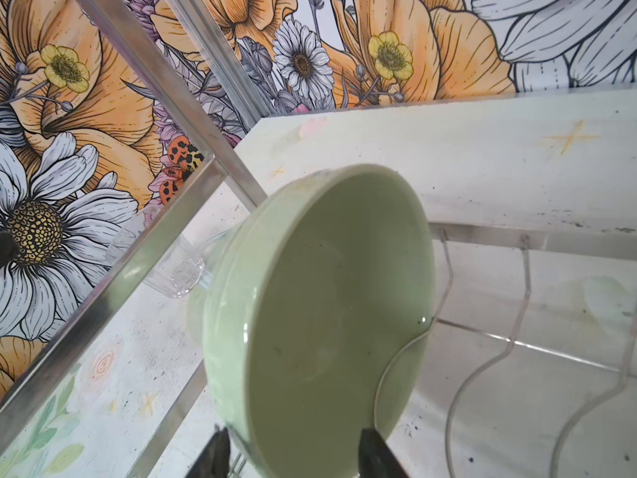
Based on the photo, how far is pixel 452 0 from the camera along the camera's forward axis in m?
0.331

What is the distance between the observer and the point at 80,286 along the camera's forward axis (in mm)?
551

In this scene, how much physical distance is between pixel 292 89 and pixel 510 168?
0.433 metres

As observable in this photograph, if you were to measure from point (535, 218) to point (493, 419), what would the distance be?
5.24 inches

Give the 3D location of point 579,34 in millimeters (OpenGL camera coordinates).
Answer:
(211, 154, -291)

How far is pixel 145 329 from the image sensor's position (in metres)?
0.383

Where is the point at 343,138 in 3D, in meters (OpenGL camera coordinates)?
(0.031, 0.122, -0.433)

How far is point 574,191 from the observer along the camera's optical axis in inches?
9.08

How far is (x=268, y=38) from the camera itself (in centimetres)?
53.9

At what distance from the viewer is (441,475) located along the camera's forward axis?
0.159 meters

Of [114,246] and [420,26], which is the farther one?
[114,246]

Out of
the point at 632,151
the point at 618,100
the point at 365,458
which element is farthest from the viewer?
the point at 618,100

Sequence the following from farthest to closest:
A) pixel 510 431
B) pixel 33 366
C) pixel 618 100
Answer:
pixel 618 100
pixel 510 431
pixel 33 366

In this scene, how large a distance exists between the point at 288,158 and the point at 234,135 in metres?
0.278

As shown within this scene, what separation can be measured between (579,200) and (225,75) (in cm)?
61.8

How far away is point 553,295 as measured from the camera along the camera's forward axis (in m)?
0.193

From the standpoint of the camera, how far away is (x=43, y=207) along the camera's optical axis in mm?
497

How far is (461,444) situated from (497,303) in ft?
0.273

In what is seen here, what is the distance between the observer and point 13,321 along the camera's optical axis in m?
0.496

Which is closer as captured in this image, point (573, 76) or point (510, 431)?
point (510, 431)

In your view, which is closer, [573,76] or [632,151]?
[632,151]

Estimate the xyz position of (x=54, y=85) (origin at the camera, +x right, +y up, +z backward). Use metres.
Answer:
(-0.415, 0.225, -0.482)

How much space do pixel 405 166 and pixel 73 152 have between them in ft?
1.761
